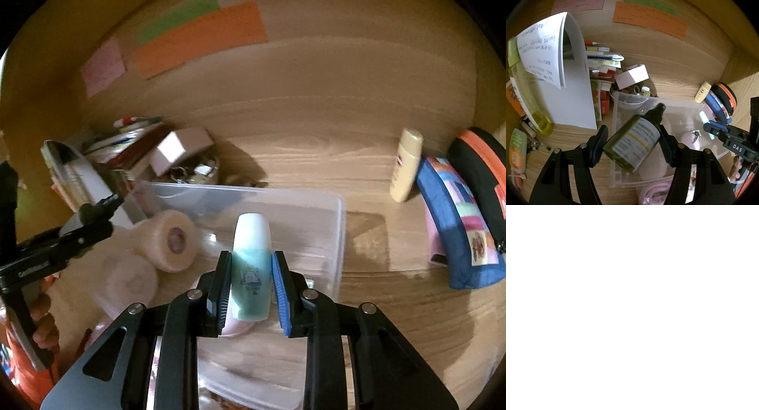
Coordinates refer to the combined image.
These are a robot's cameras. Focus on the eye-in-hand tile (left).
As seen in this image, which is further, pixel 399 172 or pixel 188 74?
pixel 188 74

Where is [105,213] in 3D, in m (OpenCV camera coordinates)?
(-0.137, 0.004, 0.148)

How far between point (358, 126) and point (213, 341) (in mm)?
302

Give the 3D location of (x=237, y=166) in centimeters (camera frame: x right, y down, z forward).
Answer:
(-2.1, -7.2, 31.5)

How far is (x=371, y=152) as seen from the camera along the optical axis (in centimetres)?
23.3

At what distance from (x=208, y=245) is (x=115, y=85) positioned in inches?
13.46

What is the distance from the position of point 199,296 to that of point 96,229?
0.138 meters

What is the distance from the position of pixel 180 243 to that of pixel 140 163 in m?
0.146

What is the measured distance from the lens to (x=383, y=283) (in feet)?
0.503

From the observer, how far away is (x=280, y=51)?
0.177 metres

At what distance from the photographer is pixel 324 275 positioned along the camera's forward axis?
17.9cm

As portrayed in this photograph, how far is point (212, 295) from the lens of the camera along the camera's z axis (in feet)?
0.250

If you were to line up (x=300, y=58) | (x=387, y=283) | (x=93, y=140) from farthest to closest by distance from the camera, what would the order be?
(x=93, y=140) > (x=300, y=58) > (x=387, y=283)

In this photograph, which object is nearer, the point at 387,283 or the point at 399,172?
the point at 387,283

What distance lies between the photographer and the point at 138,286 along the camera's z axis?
0.527ft

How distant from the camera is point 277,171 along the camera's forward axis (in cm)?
30.4

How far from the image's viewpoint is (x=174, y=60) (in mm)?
206

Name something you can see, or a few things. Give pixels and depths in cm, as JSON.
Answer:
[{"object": "small mint tube", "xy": [251, 265], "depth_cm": 11.0}]
